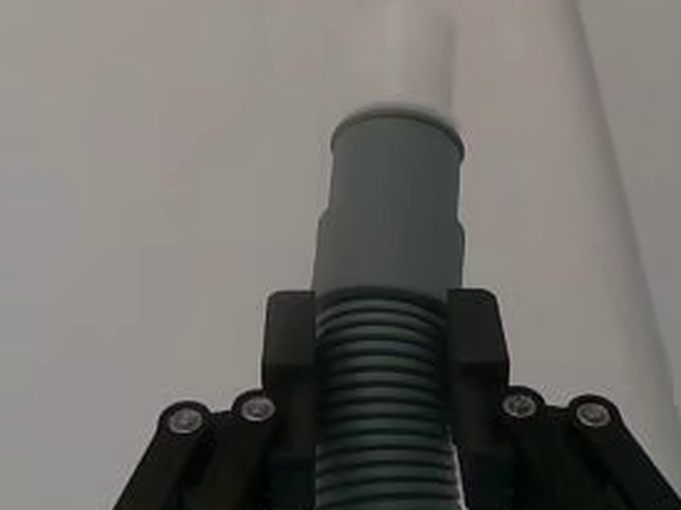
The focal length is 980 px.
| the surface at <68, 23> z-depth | 38.3 cm |
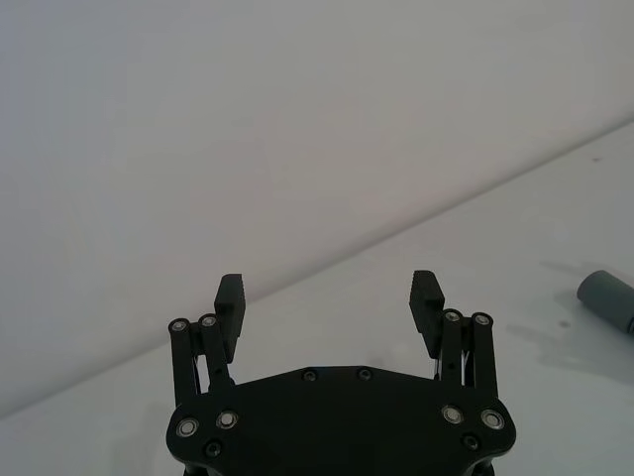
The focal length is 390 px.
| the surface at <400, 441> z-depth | 9.6 cm |
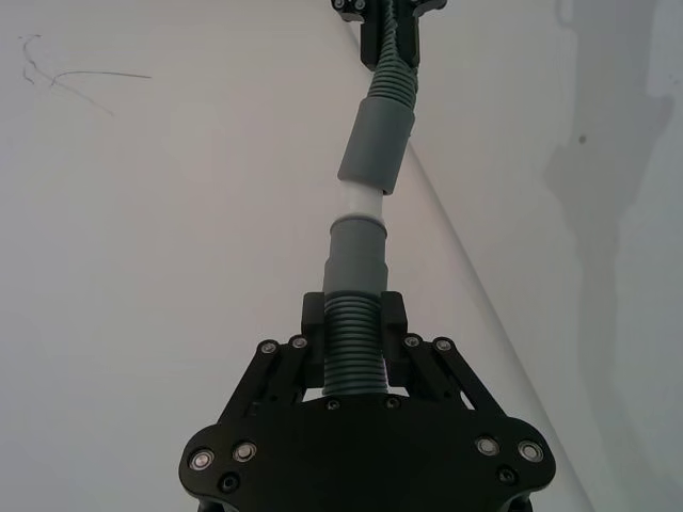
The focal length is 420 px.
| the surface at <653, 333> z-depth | 27.1 cm |
